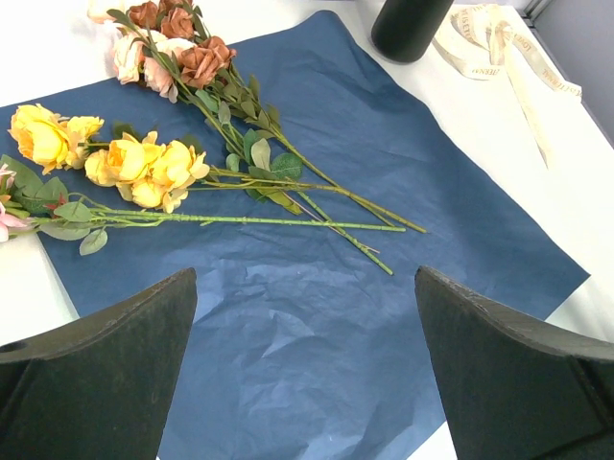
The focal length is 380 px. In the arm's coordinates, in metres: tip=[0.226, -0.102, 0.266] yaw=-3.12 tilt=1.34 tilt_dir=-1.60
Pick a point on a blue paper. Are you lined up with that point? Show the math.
Blue paper: at (308, 364)
Spot straight below the gripper: (249, 358)
Offset right in the image ≈ 0.060 m
Offset up in the image ≈ -0.004 m
Image right, in the arm's axes = (cos(yaw), sin(yaw)) = (cos(-3.12), sin(-3.12)) = (-1.000, -0.022)
Image up, in the arm's axes = (-sin(yaw), cos(yaw)) = (0.022, -1.000)
Move = offset right * image right + offset up * image up = 0.060 * (-1.000, -0.022) + (-0.004) * (0.022, -1.000) = (-0.060, 0.003) m
New position = tip + move = (0.226, -0.102) + (-0.060, 0.003) = (0.166, -0.099) m
Distance to move = sqrt((-0.060)^2 + 0.003^2) = 0.060 m
Lined up (within 0.02 m)? 0.060 >= 0.02, so no
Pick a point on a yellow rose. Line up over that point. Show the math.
Yellow rose: at (177, 167)
Spot straight below the gripper: (249, 358)
Offset right in the image ≈ -0.086 m
Offset up in the image ≈ 0.169 m
Image right, in the arm's axes = (cos(yaw), sin(yaw)) = (cos(-3.12), sin(-3.12)) = (-1.000, -0.022)
Image up, in the arm's axes = (-sin(yaw), cos(yaw)) = (0.022, -1.000)
Move = offset right * image right + offset up * image up = -0.086 * (-1.000, -0.022) + 0.169 * (0.022, -1.000) = (0.090, -0.167) m
New position = tip + move = (0.226, -0.102) + (0.090, -0.167) = (0.316, -0.269) m
Distance to move = sqrt(0.090^2 + (-0.167)^2) = 0.190 m
Lined up already (within 0.02 m)? 0.190 >= 0.02, so no
